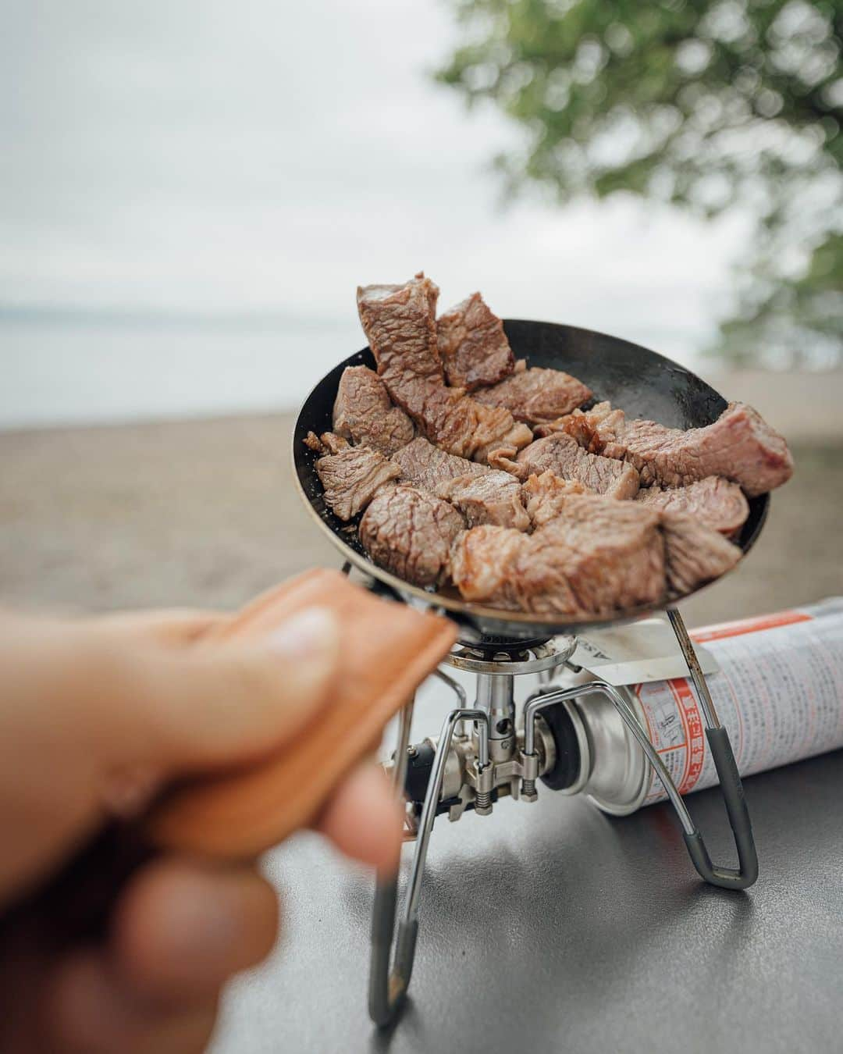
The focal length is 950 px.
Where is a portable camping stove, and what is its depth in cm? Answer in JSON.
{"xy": [517, 770], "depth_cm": 35.7}
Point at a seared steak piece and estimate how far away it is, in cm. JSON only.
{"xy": [690, 447], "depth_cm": 33.6}
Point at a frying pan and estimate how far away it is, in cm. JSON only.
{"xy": [559, 352], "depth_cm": 42.5}
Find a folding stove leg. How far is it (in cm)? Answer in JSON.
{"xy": [388, 885], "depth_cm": 28.2}
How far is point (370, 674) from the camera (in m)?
0.249
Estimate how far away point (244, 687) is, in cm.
21.7
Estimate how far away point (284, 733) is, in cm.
22.0
